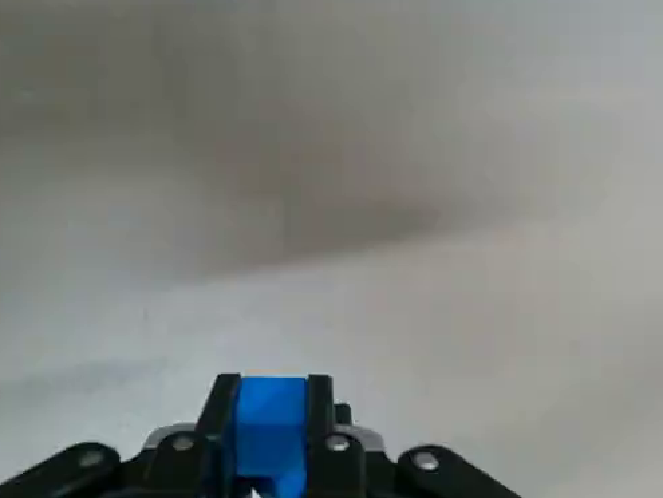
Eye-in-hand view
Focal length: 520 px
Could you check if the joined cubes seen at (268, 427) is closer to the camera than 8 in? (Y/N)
Y
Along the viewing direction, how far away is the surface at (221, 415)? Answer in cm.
12.4
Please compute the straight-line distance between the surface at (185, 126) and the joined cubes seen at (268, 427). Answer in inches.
4.3
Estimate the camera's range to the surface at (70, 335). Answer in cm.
20.8
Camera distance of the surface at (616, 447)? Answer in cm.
30.7
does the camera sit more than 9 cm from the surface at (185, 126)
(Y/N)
Y
